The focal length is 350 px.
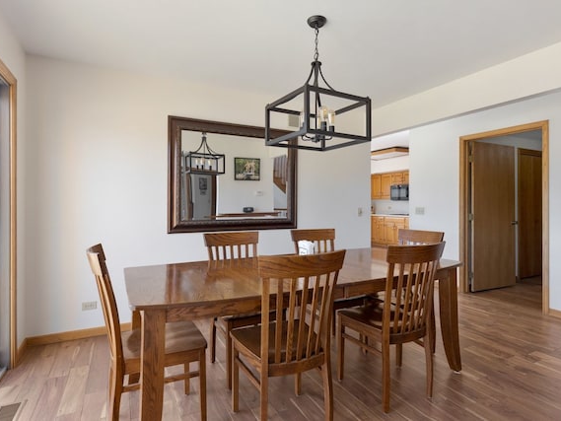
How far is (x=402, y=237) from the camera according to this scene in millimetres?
3039

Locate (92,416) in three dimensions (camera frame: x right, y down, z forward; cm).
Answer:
(-104, 114, 194)

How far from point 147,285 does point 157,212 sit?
1648mm

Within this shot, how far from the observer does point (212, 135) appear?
3600 millimetres

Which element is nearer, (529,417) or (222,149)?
(529,417)

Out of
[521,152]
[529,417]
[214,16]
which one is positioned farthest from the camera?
[521,152]

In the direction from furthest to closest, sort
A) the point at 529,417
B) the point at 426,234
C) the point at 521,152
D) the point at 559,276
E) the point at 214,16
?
the point at 521,152 → the point at 559,276 → the point at 426,234 → the point at 214,16 → the point at 529,417

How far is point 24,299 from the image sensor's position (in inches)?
113

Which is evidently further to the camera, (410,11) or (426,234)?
(426,234)

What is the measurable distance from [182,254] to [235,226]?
60 centimetres

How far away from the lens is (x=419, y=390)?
2.16m

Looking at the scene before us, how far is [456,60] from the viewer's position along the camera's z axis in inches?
113

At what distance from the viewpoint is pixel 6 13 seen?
2260 millimetres

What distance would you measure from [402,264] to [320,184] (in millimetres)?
2465

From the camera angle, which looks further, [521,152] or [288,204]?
[521,152]

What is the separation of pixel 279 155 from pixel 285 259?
8.53ft

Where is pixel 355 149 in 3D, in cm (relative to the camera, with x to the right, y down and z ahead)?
(98, -79, 450)

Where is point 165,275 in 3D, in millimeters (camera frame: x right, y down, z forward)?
(-685, 387, 2086)

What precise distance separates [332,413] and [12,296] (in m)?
2.31

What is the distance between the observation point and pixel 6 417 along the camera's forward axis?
6.33 ft

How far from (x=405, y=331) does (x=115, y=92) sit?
3.09 metres

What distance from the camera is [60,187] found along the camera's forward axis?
3003 mm

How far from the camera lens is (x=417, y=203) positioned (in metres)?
5.17
